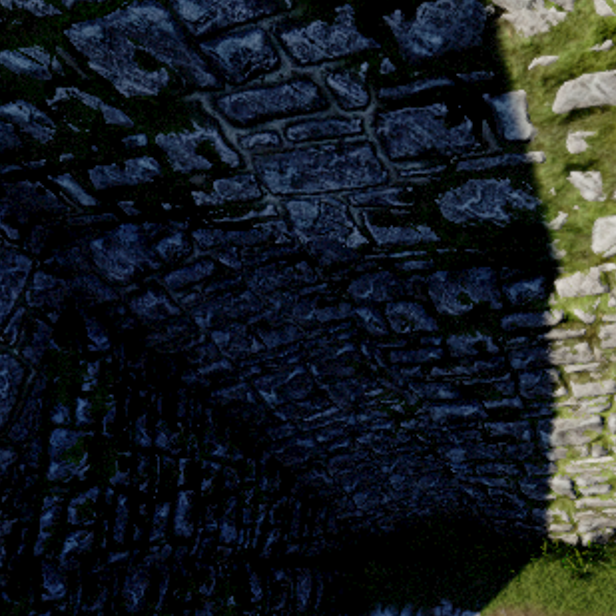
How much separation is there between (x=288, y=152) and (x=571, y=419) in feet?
15.4

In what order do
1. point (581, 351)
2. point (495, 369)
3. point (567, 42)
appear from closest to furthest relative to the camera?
point (567, 42)
point (581, 351)
point (495, 369)

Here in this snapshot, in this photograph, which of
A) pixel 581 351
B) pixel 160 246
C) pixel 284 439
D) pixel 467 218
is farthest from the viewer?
pixel 284 439

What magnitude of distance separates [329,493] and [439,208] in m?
6.00

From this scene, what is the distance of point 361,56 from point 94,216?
4255mm

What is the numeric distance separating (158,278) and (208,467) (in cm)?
287

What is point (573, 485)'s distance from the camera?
338 inches

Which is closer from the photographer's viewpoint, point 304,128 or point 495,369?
point 304,128

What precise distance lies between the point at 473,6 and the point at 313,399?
5890 millimetres

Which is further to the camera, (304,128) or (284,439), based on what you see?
(284,439)

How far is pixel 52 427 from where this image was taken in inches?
328

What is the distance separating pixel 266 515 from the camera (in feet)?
32.8

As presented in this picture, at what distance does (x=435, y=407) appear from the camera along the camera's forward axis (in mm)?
8520

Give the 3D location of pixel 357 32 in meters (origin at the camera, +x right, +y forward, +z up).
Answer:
(0.43, 5.17, 1.97)

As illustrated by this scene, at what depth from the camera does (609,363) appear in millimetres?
6923

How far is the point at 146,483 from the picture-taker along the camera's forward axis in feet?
28.7

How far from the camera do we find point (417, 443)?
31.1 feet

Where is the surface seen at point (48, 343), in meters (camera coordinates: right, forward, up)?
(-3.09, 8.64, -0.54)

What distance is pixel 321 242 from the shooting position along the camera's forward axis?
24.0 feet

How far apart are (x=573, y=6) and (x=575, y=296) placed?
2.89m

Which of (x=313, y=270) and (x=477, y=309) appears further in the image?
(x=313, y=270)

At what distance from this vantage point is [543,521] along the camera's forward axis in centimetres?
942

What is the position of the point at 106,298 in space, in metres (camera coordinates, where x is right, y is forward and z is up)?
(-2.42, 8.74, 0.03)
